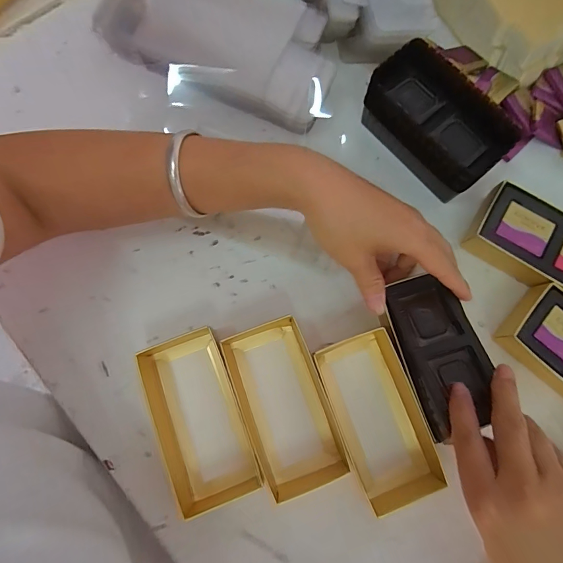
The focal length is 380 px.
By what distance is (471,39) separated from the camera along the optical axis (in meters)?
0.349

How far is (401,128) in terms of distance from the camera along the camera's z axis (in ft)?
0.972

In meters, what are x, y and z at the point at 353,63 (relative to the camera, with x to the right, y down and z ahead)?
(0.068, -0.205, 0.353)

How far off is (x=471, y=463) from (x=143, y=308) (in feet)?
0.828

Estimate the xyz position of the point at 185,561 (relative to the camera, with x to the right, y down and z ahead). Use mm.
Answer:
(-67, 195, 269)

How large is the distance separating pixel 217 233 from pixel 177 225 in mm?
34

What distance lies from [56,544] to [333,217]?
0.771 ft

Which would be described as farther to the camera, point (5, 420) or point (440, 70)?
point (440, 70)

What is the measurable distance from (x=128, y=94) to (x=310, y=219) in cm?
25.7

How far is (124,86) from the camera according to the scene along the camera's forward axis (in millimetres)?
367

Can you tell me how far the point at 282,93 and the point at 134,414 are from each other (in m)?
0.277

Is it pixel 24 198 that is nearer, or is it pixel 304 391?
pixel 24 198

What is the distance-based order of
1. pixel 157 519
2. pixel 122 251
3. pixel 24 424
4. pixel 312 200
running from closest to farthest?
pixel 312 200, pixel 24 424, pixel 157 519, pixel 122 251

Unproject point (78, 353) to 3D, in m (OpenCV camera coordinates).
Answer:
(-0.157, 0.056, 0.303)

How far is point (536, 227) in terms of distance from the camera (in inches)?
11.37

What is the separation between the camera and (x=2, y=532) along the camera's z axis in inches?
7.48

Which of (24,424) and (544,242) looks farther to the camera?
(544,242)

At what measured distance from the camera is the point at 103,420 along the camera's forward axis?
0.955 feet

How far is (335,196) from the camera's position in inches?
8.75

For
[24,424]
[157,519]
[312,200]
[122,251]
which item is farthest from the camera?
[122,251]

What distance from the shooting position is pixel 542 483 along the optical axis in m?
0.187

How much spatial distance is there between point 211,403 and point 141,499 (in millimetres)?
81

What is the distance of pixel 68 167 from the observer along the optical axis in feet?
0.796
